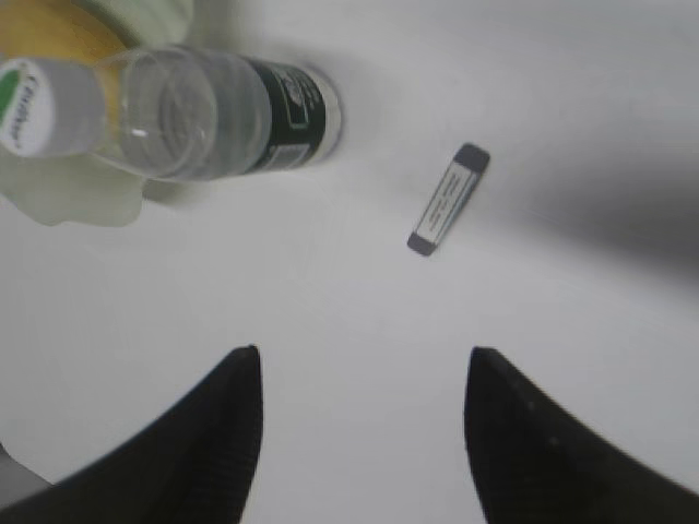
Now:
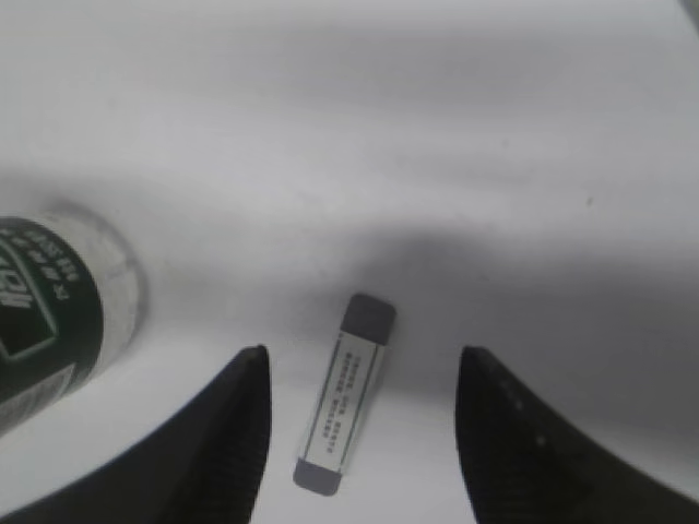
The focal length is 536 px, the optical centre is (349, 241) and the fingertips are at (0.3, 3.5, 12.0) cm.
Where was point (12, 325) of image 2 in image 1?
[294, 110]
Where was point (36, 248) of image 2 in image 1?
[303, 80]
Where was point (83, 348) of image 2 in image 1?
[315, 138]
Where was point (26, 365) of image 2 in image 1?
[294, 132]
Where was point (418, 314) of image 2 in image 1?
[502, 162]
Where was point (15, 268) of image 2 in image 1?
[296, 85]
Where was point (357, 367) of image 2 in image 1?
[457, 183]
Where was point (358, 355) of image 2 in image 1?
[459, 176]
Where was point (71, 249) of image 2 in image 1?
[316, 86]
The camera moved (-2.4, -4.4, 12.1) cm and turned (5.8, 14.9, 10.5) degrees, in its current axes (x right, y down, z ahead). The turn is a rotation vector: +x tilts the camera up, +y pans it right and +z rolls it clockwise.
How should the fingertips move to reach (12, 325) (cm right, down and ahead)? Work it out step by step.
Match in image 1: (294, 110)
Lens distortion: small
Corrected for the turn = (294, 110) rotated by (-5.8, -14.9, -10.5) degrees = (129, 185)
Shift in y = 185 - 325 = -140 px
Pixels from centre = 185 - 241 = -56 px
Depth = (focal length * move down - pixels from centre * move ahead) / shift = (536 * (-4.4) - (-56) * 12.1) / (-140) = (-2358.4 - (-677.6)) / (-140) = -1680.8 / (-140) = 12.0 cm
Right of the camera = (x - centre x) * depth / focal length = (12 - 349) * 12.0 / 536 = -7.5 cm
Down from the camera = (y - centre y) * depth / focal length = (325 - 241) * 12.0 / 536 = 1.9 cm
Offset = (right, down, depth) - fingertips = (-7.5, 1.9, 12.0) - (0.3, 3.5, 12.0) = (-7.8, -1.6, 0.0) cm
Is that point where the fingertips would close? no
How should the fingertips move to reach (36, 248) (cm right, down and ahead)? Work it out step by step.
Match in image 1: (303, 80)
Lens distortion: small
Corrected for the turn = (303, 80) rotated by (-5.8, -14.9, -10.5) degrees = (134, 154)
Shift in x = 134 - 36 = 98 px
Pixels from centre = 134 - 349 = -215 px
Depth = (focal length * move right - pixels from centre * move ahead) / shift = (536 * (-2.4) - (-215) * 12.1) / 98 = (-1286.4 - (-2601.5)) / 98 = 1315.1 / 98 = 13.4 cm
Right of the camera = (x - centre x) * depth / focal length = (36 - 349) * 13.4 / 536 = -7.8 cm
Down from the camera = (y - centre y) * depth / focal length = (248 - 241) * 13.4 / 536 = 0.2 cm
Offset = (right, down, depth) - fingertips = (-7.8, 0.2, 13.4) - (0.3, 3.5, 12.0) = (-8.1, -3.3, 1.4) cm
Is that point where the fingertips would close? no
